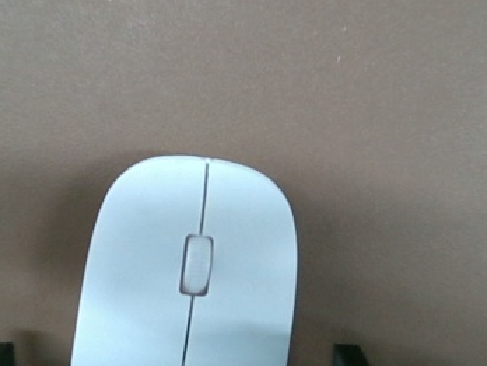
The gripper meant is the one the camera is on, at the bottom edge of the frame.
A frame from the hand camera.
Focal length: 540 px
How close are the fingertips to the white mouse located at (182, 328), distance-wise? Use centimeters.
2.2 cm.
